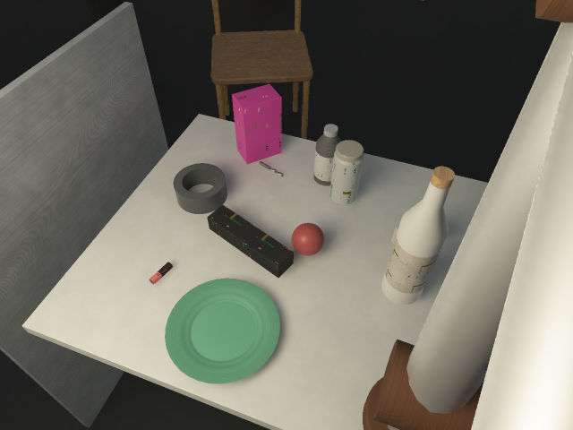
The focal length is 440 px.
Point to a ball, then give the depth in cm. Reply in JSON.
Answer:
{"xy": [308, 239], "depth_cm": 85.7}

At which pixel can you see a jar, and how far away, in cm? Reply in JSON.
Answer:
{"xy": [346, 171], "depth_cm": 91.6}

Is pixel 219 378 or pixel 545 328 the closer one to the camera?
pixel 545 328

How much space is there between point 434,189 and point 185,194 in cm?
52.9

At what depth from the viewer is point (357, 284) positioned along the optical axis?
2.821 feet

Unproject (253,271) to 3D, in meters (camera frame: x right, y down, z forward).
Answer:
(-0.065, 0.113, 0.877)

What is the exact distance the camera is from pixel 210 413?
1.418 meters

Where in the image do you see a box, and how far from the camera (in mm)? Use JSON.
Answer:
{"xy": [251, 240], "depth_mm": 879}

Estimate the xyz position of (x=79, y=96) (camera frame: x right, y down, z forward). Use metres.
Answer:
(-0.454, -0.260, 0.971)

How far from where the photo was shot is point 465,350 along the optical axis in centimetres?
45.0

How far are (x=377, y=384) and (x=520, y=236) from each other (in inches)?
17.02

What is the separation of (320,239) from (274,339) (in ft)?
0.699

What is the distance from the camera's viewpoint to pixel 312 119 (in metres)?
2.442

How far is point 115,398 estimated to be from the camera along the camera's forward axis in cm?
144.7

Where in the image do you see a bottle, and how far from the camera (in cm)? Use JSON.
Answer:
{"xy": [418, 242], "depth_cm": 69.4}

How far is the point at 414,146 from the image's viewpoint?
2.298 m

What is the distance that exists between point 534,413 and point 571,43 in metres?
0.220

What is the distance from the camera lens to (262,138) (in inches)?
41.29

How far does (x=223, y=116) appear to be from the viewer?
6.589 feet

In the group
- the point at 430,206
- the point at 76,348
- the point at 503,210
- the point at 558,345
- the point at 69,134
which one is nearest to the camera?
the point at 558,345

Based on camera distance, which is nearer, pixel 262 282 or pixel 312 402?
pixel 312 402
